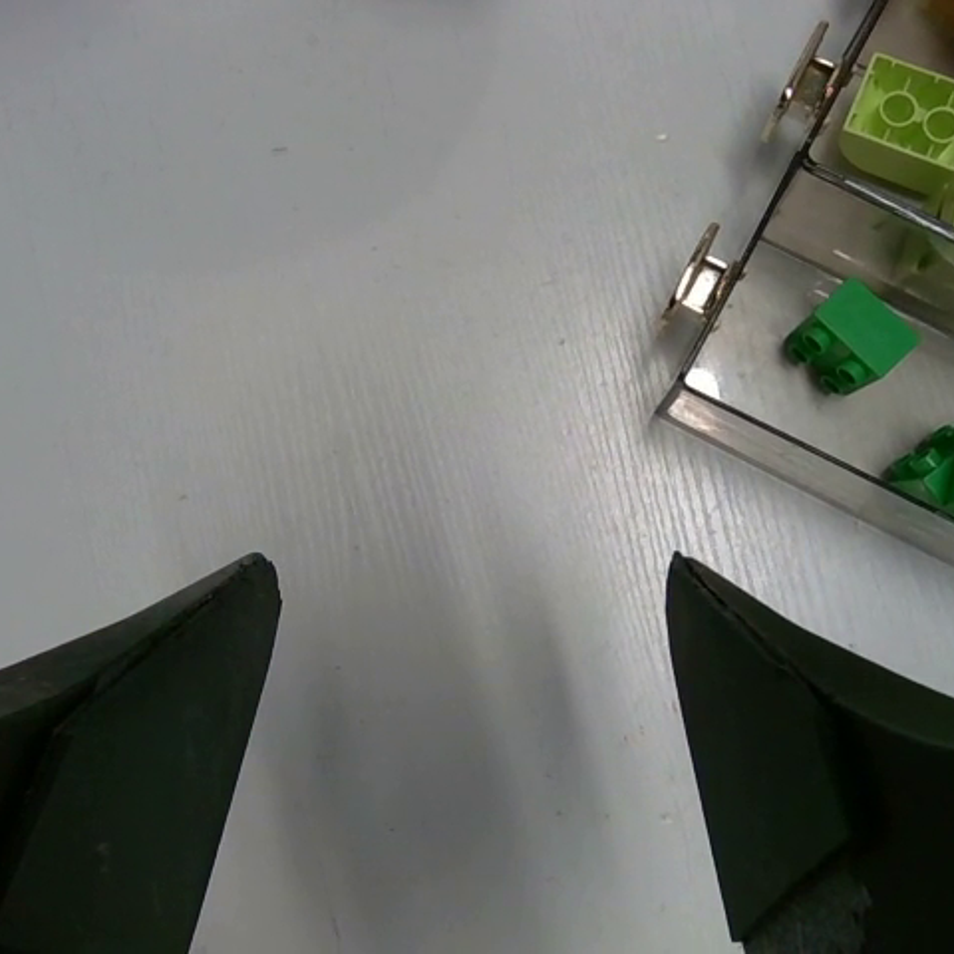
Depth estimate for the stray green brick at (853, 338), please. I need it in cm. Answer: ~25.9 centimetres
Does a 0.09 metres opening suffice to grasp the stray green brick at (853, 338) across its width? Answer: yep
